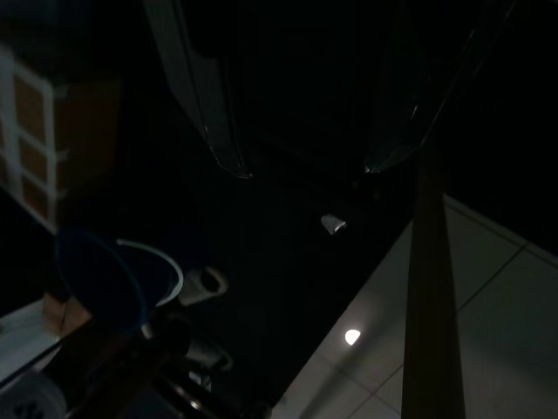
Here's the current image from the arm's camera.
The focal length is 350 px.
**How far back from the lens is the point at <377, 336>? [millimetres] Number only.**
906

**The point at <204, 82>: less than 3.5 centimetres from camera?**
no

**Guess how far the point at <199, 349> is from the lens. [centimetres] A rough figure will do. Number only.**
110

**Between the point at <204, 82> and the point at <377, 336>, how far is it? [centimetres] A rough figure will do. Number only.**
94

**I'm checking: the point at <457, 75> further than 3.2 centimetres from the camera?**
yes

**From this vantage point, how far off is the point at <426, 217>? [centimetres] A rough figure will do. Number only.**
45

